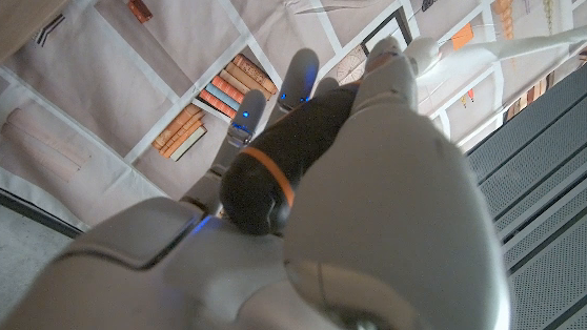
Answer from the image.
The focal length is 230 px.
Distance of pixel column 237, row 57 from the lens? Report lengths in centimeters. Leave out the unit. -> 49.6
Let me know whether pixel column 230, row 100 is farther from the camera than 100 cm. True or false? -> False
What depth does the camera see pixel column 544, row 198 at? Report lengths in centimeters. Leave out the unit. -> 128.5
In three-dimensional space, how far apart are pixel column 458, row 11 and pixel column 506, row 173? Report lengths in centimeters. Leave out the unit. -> 128.6
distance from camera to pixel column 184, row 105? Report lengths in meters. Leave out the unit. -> 0.500
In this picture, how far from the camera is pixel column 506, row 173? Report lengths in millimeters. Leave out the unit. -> 1447
